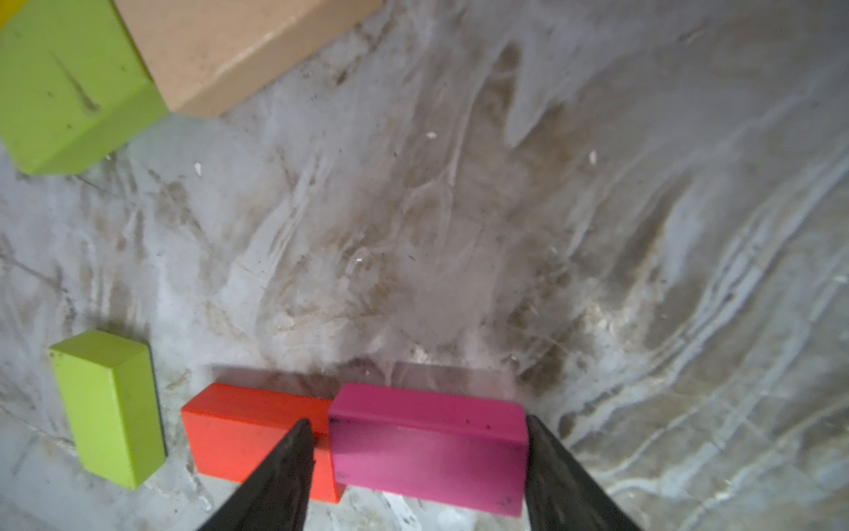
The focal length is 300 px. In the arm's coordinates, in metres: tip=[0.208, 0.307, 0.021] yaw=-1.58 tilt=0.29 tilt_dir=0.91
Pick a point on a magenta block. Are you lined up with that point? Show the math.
Magenta block: at (427, 441)
Where the gripper would land: (420, 433)
Gap right in the picture: about 0.004 m
Gap up in the picture: about 0.004 m
Picture right, in the arm's axes = (cos(yaw), sin(yaw)) = (cos(-1.58), sin(-1.58)) = (-0.009, -1.000)
Picture up, in the arm's axes = (-sin(yaw), cos(yaw)) = (1.000, -0.009)
Move = gap right * picture right + gap up * picture up = 0.004 * (-0.009, -1.000) + 0.004 * (1.000, -0.009) = (0.004, -0.004) m
Goal = tip + move = (0.208, 0.307) + (0.004, -0.004) = (0.212, 0.303) m
Length of the move = sqrt(0.004^2 + (-0.004)^2) = 0.006 m
Lined up (within 0.02 m)? 0.006 < 0.02, so yes
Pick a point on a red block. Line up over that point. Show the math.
Red block: at (248, 427)
Where the gripper would land: (420, 433)
Gap right in the picture: about -0.059 m
Gap up in the picture: about -0.004 m
Picture right, in the arm's axes = (cos(yaw), sin(yaw)) = (cos(-1.58), sin(-1.58)) = (-0.009, -1.000)
Picture up, in the arm's axes = (-sin(yaw), cos(yaw)) = (1.000, -0.009)
Move = gap right * picture right + gap up * picture up = -0.059 * (-0.009, -1.000) + (-0.004) * (1.000, -0.009) = (-0.003, 0.059) m
Goal = tip + move = (0.208, 0.307) + (-0.003, 0.059) = (0.205, 0.366) m
Length of the move = sqrt((-0.003)^2 + 0.059^2) = 0.059 m
Lined up already (within 0.02 m)? 0.059 >= 0.02, so no
